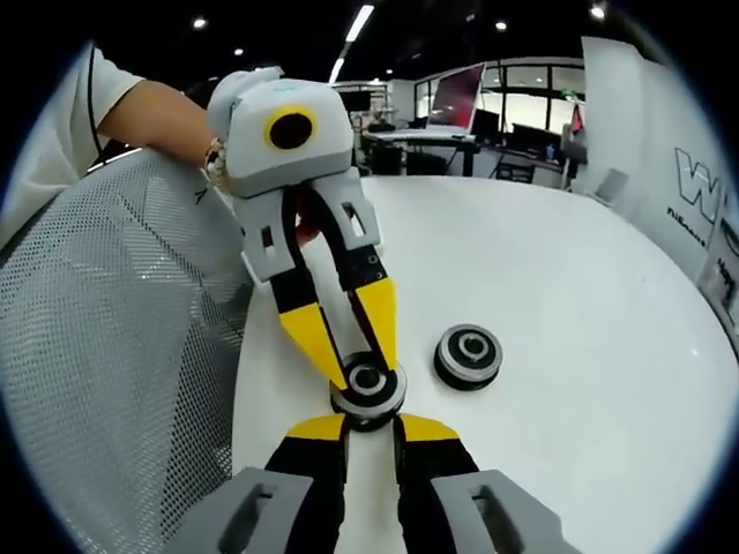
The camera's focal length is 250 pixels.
Question: How far from the spot at <537, 443> is the spot at <558, 203>?
A: 248.8 centimetres B: 64.1 centimetres C: 490.1 centimetres D: 126.3 centimetres
Answer: B

Question: Let me check the distance from the spot at <544, 239> to the spot at <546, 252>.
A: 7.3 centimetres B: 4.6 centimetres
Answer: B

Question: Which one is farther, camera-wise: the spot at <544, 239> or the spot at <258, 402>?
A: the spot at <258, 402> B: the spot at <544, 239>
Answer: B

Question: Which is the far one, the spot at <546, 252> or the spot at <400, 307>?
A: the spot at <546, 252> B: the spot at <400, 307>
Answer: A

Question: What's the camera's distance to the spot at <558, 203>?
A: 7.3 centimetres B: 13.6 centimetres C: 25.6 centimetres D: 47.9 centimetres
Answer: D

Question: Could you work out the distance between the spot at <258, 402> and the spot at <400, 307>?
A: 12.7 centimetres B: 8.8 centimetres
Answer: A

Question: What distance separates the spot at <234, 181> from the camera?
A: 20.4 centimetres B: 11.5 centimetres
Answer: B

Question: Depth estimate for the spot at <537, 443>, please.
A: 21.0 centimetres B: 44.0 centimetres C: 4.8 centimetres D: 10.1 centimetres
Answer: D

